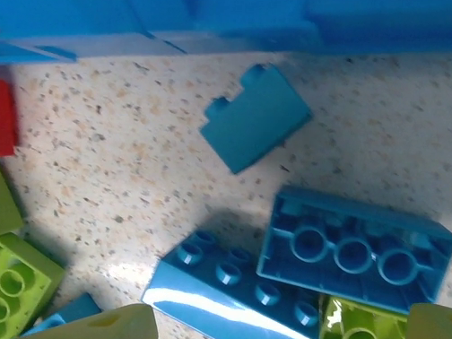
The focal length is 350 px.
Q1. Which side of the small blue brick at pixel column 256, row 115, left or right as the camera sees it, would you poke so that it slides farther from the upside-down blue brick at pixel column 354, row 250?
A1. right

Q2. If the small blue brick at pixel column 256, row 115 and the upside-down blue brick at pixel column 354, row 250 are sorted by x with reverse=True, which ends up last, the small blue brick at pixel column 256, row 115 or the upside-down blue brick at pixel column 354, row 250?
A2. the small blue brick

